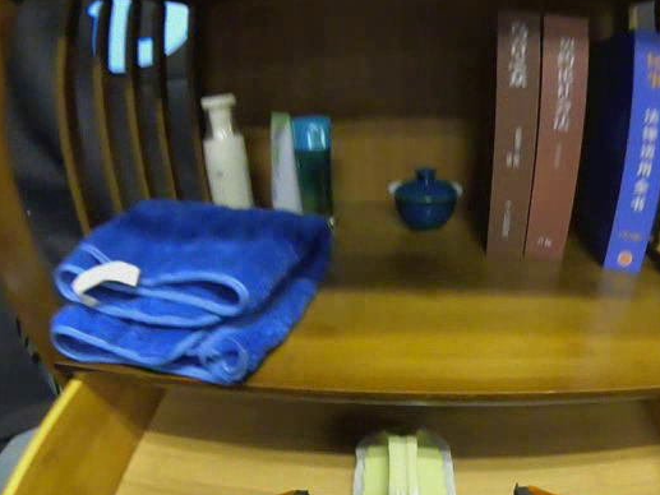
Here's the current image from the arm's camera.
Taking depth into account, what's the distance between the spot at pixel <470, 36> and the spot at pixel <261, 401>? Around 507 mm.
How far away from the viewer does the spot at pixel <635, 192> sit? The depth is 288 mm.
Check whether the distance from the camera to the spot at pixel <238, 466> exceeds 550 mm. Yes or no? no
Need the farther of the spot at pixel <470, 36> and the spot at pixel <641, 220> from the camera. The spot at pixel <470, 36>.
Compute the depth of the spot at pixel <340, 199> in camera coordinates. Its depth is about 554 mm.
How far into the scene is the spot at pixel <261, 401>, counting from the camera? Close to 367 mm.
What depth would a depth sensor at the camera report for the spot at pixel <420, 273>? Looks like 350 mm.
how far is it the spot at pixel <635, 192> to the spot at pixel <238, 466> About 432 mm, straight-line.
